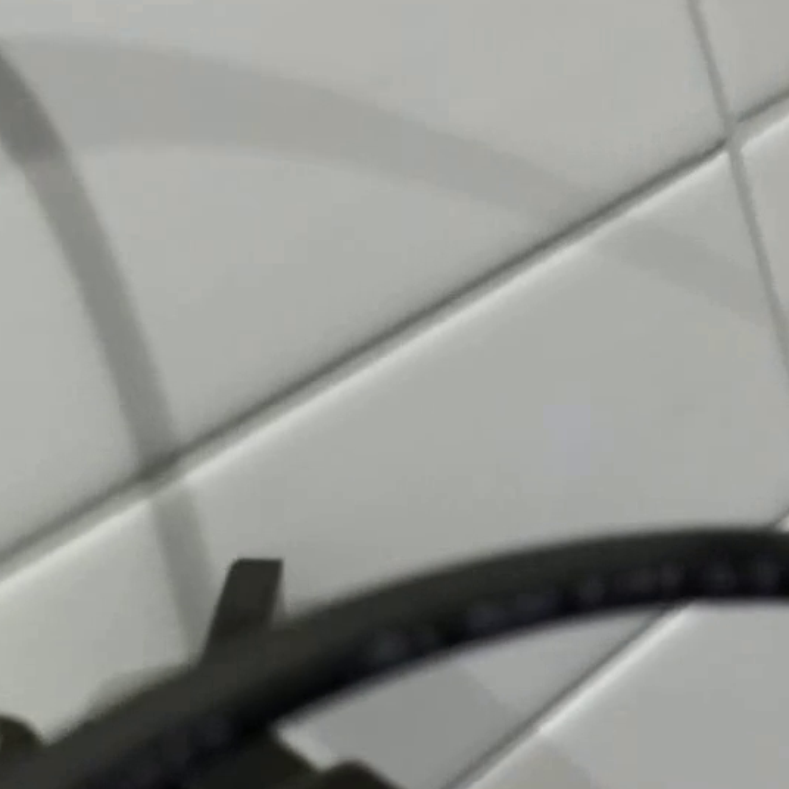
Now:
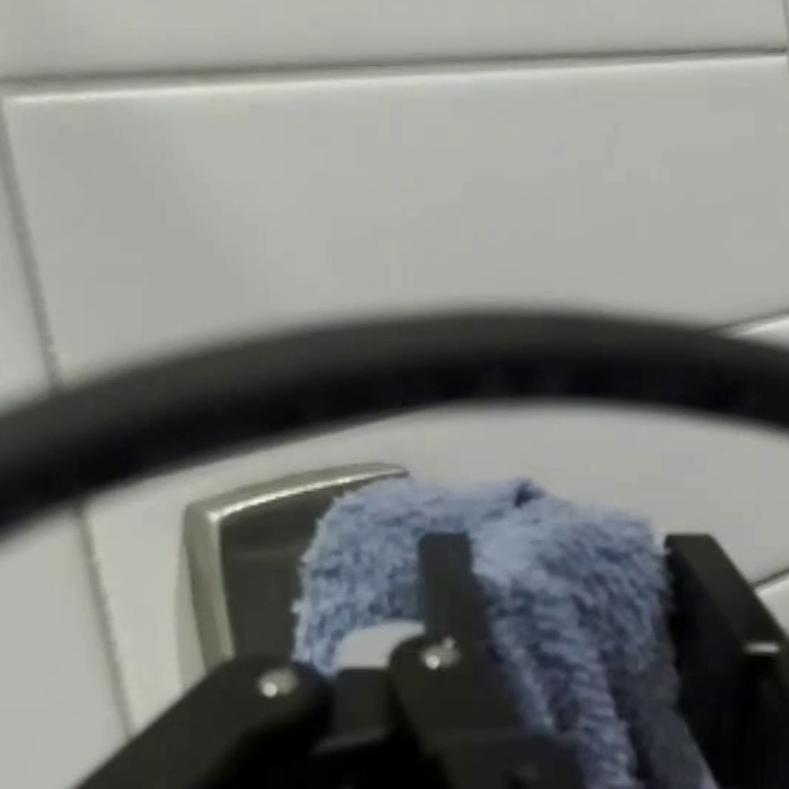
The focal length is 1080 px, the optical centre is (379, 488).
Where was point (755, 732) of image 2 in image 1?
on the gripper
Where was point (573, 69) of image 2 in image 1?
[415, 313]
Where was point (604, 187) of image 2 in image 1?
[505, 463]
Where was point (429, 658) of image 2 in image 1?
on the gripper
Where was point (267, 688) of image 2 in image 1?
on the gripper
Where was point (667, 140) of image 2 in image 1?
[596, 337]
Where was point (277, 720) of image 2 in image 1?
on the gripper
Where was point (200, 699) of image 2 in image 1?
on the gripper
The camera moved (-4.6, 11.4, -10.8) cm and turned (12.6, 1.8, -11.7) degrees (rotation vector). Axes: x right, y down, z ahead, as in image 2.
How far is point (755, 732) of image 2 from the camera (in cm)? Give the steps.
Match in image 1: it moves with the camera, so can't triangulate
Estimated depth ≈ 13.3 cm
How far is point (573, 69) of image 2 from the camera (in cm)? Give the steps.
Match in image 1: (415, 313)
Lens distortion: small
With the camera's turn undone = (415, 313) rotated by (-12.6, -1.8, 11.7) degrees = (391, 558)
Shift in y = 558 - 69 = 489 px
Pixels from centre = 558 - 488 = 70 px
Depth = (focal length · move down - pixels from centre · move ahead) / shift = (1080 · 11.4 - 70 · (-10.8)) / 489 = (12312 - (-756)) / 489 = 13068 / 489 = 26.7 cm
